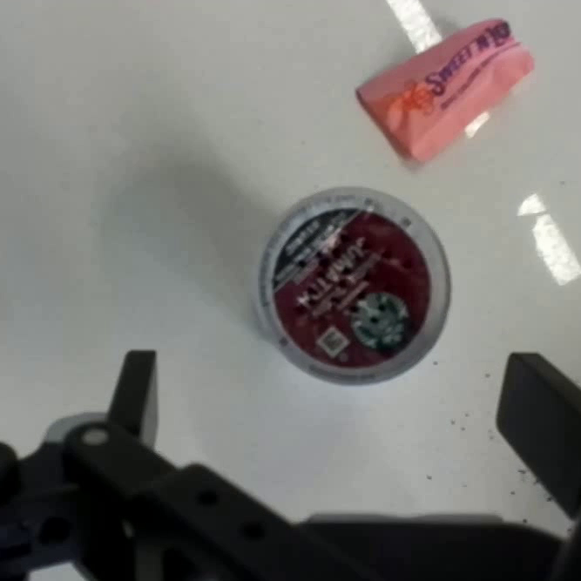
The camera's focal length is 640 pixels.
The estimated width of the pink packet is 0.028 m.
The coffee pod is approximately 0.049 m in width.
